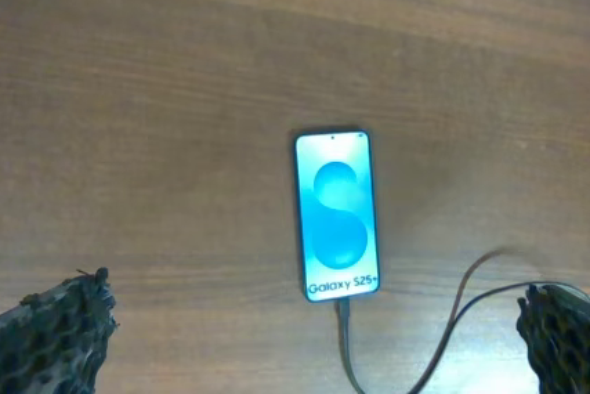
- how wide would u say the phone at (332, 154) is
- Roughly 0.075m.
- What would a ruler say the phone at (332, 154) is, lengthwise?
- Roughly 0.156m.
